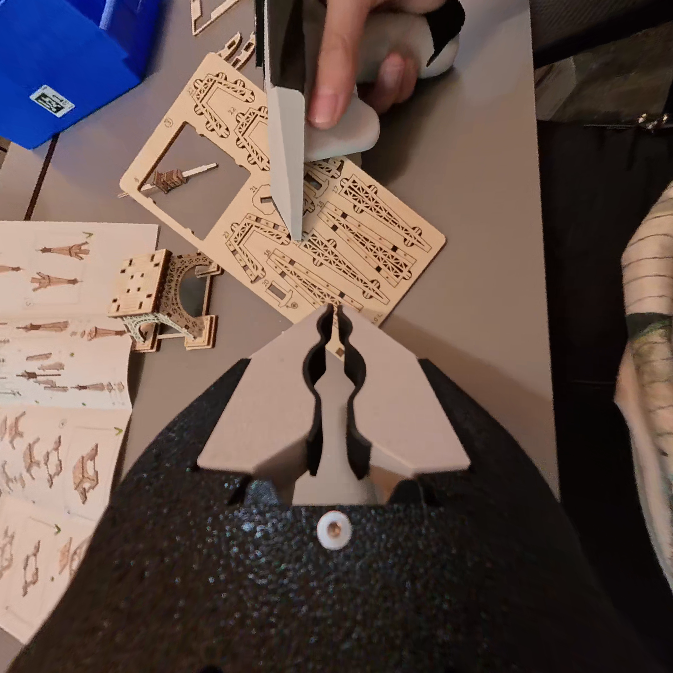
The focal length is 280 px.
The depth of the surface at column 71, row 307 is 24.6 cm.
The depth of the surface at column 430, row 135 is 17.8 cm.
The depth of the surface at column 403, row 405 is 8.0 cm.
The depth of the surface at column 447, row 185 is 16.7 cm.
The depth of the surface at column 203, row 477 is 6.2 cm.
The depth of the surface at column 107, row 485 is 21.2 cm.
